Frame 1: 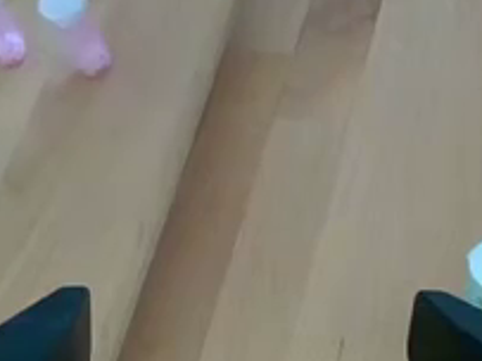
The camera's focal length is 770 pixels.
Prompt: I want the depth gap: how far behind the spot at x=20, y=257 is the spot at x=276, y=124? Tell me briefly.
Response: Around 68 mm deeper.

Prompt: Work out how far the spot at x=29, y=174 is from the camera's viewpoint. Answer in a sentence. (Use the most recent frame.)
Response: The depth is 446 mm.

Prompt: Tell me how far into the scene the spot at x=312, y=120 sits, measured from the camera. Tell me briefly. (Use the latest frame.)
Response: Roughly 489 mm from the viewpoint.

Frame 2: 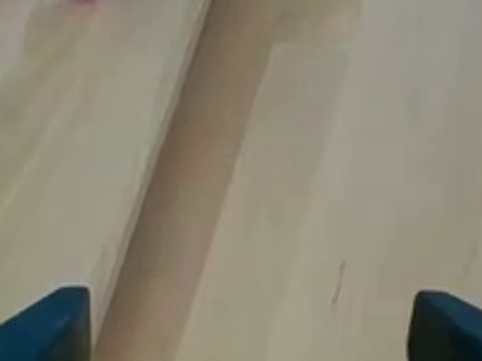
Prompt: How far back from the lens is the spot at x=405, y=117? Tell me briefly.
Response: Roughly 450 mm from the viewpoint.

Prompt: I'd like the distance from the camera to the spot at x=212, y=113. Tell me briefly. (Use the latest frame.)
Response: Close to 469 mm.

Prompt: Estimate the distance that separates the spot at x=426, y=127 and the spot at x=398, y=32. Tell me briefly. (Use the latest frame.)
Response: 65 mm

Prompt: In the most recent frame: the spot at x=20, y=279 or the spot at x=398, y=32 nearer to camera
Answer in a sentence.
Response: The spot at x=20, y=279 is nearer the lens.

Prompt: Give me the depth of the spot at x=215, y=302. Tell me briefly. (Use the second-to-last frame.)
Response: Maybe 443 mm.

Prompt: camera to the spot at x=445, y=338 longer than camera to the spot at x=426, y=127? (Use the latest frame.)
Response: No.

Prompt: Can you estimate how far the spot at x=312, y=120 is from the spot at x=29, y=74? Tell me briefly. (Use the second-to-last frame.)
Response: Approximately 180 mm.

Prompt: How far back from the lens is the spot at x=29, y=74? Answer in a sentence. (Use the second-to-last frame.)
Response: It's about 479 mm away.

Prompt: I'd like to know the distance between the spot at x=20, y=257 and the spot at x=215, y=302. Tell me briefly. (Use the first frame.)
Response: Just about 114 mm.

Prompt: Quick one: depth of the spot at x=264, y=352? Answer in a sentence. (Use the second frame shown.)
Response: It's 409 mm away.

